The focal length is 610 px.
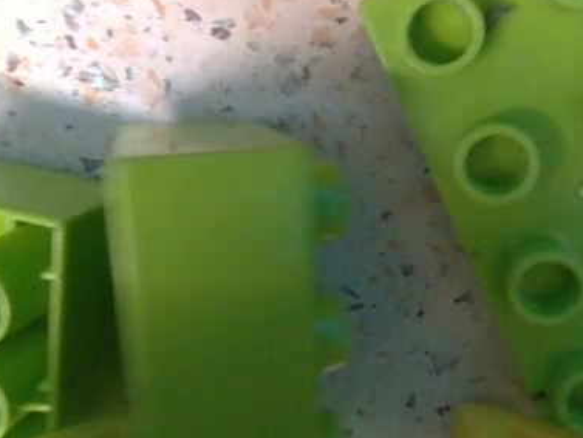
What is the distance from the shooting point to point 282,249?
60 millimetres

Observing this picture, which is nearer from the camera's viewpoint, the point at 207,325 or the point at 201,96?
the point at 207,325

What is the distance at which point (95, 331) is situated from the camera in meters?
0.09

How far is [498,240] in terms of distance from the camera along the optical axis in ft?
0.25

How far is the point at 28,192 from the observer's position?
0.277ft

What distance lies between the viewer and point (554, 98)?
6.9 centimetres

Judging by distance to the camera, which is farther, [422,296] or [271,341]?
[422,296]

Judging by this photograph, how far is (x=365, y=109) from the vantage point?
0.08 m

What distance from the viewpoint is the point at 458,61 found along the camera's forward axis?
0.07 m

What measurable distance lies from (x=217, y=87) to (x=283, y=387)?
0.148 ft

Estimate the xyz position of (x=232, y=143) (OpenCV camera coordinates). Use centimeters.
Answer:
(-0.6, -0.8, 6.3)

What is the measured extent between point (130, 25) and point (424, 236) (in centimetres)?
5.3

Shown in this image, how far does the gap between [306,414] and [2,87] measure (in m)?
0.07

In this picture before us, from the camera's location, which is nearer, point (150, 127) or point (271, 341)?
point (271, 341)

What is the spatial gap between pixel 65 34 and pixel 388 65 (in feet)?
0.17

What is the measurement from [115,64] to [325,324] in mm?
51

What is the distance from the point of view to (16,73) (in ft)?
0.31

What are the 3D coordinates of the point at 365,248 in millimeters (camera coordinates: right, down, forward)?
(11, 4, 89)

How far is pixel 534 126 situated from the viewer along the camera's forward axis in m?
0.07

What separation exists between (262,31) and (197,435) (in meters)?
0.05

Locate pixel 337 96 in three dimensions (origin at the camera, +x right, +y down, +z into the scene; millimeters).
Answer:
(7, -17, 84)
